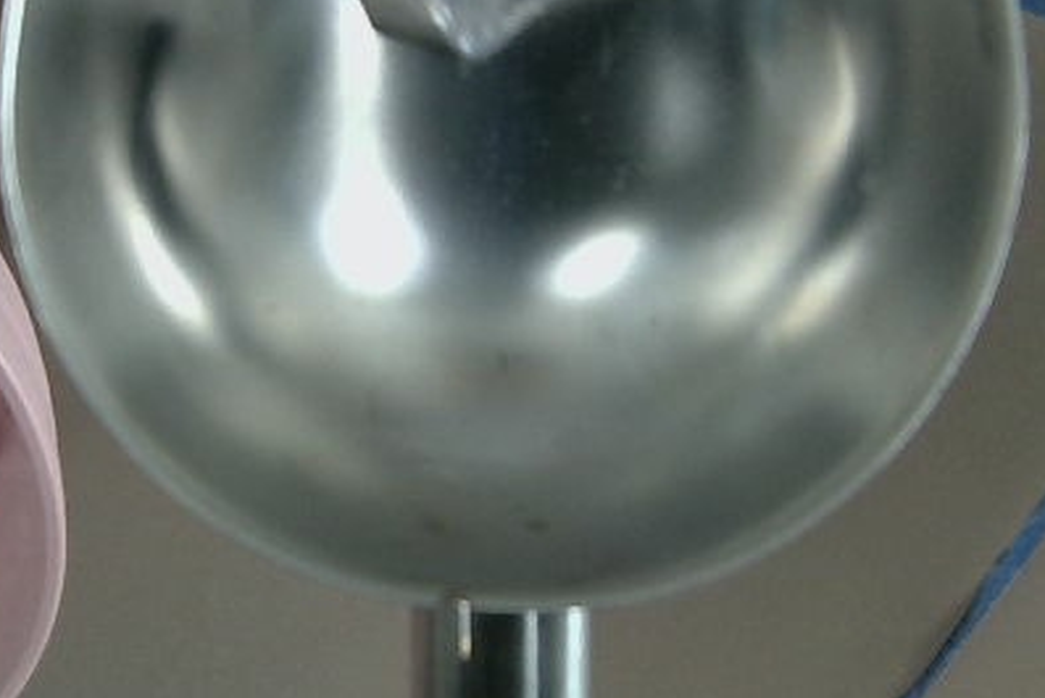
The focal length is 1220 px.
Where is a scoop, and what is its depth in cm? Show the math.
Position in the image: (514, 251)
Edge pixels: (6, 221), (1014, 221)
Apparent span = 1014 - 6 = 1008 px
Actual span: about 11.9 cm
Distance = focal length * actual span / apparent span = 1220 * 11.9 / 1008 = 14.4 cm
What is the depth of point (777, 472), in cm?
12.8
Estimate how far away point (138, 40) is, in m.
0.15
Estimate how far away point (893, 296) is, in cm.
14.0
